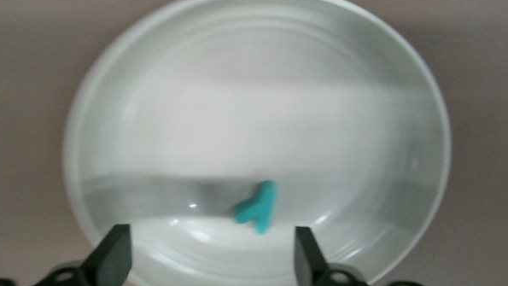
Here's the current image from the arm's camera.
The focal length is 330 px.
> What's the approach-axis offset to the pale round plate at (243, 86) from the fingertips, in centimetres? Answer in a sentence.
In the pointing direction, the distance still to close between the jaws and the pale round plate at (243, 86) is 2 cm.
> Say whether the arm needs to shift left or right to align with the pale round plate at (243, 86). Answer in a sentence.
To center on the pale round plate at (243, 86), the arm must translate right.
